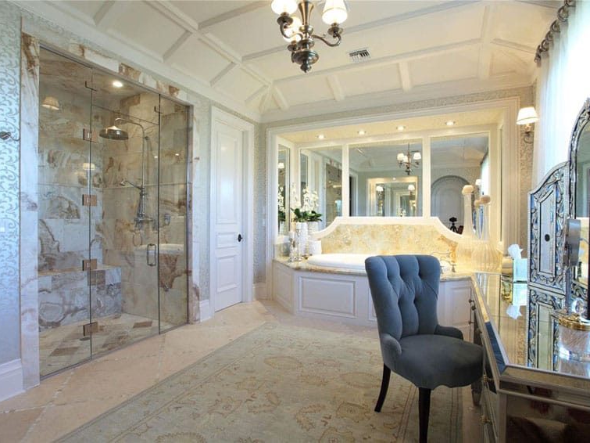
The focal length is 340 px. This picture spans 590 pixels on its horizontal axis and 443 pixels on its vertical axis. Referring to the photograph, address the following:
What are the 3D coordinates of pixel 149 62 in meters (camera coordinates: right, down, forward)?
(-1.38, -1.51, 3.20)

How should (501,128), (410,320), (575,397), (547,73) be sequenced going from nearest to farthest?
(575,397) → (410,320) → (547,73) → (501,128)

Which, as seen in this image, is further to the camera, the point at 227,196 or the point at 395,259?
the point at 227,196

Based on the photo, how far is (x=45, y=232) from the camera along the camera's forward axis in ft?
9.86

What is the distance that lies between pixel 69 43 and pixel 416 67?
10.5ft

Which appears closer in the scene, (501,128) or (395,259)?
(395,259)

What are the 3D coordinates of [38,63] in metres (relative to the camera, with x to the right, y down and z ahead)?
(-1.82, -1.12, 2.37)

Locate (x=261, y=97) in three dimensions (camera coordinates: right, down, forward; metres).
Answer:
(-0.45, -1.65, 4.50)

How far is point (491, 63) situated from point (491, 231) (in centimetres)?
182

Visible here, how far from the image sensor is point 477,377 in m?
1.69

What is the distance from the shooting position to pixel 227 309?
4255 mm

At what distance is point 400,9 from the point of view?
2.80 m

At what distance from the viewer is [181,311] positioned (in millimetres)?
3701

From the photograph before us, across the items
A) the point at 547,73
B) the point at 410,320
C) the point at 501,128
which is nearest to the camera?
the point at 410,320

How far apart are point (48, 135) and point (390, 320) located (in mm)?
3226

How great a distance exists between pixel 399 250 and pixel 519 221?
1.45m

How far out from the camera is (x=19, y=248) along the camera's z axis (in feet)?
7.32

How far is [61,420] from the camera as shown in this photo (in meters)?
1.92

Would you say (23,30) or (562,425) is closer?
(562,425)

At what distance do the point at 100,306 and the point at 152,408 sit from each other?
1.70 meters

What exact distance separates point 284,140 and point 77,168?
8.96ft

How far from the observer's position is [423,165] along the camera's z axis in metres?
4.48

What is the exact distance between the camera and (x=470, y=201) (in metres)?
4.02
